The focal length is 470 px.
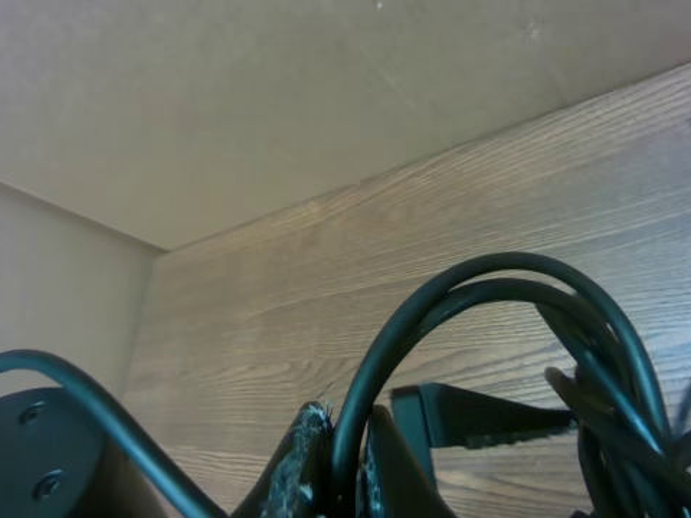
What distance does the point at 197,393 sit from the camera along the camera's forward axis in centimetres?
77.2

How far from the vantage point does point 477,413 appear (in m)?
0.154

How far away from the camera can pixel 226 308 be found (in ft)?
2.622

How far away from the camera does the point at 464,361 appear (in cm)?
49.0

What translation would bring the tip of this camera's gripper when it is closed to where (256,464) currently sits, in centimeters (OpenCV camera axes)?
(-12.2, 24.4, 54.1)

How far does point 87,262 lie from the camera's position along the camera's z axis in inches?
36.93

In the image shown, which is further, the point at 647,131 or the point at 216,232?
the point at 216,232

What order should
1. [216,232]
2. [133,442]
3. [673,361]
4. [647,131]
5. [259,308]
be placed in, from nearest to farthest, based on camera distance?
[133,442] → [673,361] → [647,131] → [259,308] → [216,232]

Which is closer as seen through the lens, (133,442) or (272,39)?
(133,442)

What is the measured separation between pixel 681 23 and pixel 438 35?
0.696 feet

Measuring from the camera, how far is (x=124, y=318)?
3.207 feet

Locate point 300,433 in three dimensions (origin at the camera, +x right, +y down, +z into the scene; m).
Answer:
(-0.007, 0.029, 0.078)

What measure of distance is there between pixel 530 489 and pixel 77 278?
87.7 cm

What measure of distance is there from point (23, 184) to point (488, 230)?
2.483ft

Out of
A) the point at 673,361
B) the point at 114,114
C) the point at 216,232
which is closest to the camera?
the point at 673,361

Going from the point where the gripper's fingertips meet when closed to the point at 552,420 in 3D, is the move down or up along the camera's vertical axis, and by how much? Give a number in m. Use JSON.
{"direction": "down", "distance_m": 0.022}

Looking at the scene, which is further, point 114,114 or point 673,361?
point 114,114

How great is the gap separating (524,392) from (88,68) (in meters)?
0.573

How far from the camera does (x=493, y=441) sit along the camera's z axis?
0.510ft

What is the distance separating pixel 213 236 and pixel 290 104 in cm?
42.7

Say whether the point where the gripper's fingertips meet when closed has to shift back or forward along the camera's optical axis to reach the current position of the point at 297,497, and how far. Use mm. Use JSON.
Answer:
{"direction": "back", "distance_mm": 35}

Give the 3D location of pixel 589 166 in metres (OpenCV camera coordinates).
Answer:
(0.249, -0.095, 0.468)

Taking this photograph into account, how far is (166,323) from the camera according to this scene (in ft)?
3.001

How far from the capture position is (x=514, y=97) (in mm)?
503

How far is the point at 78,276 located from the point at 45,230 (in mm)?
104

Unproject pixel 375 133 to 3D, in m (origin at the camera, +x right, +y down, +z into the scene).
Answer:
(0.037, -0.156, 0.579)

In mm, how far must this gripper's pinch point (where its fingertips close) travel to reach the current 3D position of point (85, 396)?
73
